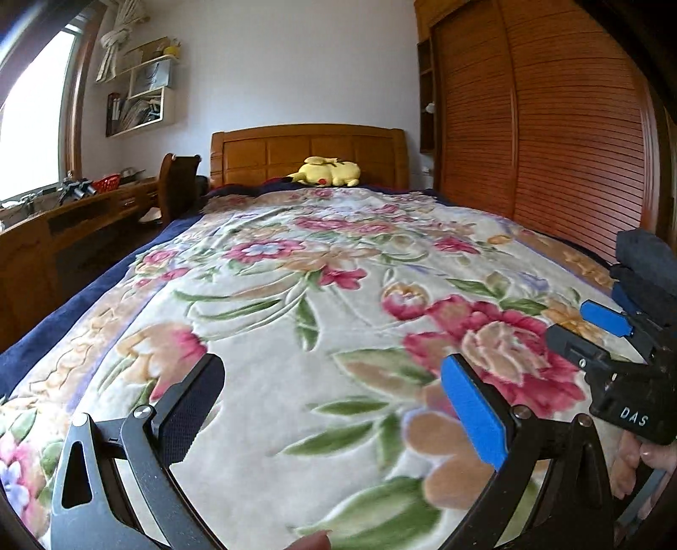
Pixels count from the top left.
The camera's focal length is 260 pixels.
Is the floral blanket seen at (x=322, y=305) more in the foreground than point (x=391, y=78)? Yes
Find the distance between point (x=124, y=316) and the floral blanket seen at (x=322, y=305). They're about 0.36 metres apart.
How far is point (x=418, y=128) to point (x=478, y=300)? About 1.94 metres apart.
From the camera's point of view, is point (x=188, y=195) more than 0.81 metres away? Yes
How much more depth does point (x=468, y=205) have than point (x=478, y=300)? It's 0.90 metres farther away.
Point (x=124, y=316) or point (x=376, y=138): which one is nearer the camera? Looks like point (x=124, y=316).
Measure how far point (x=376, y=138) and point (x=391, y=78) are from each other. About 0.59 metres apart.
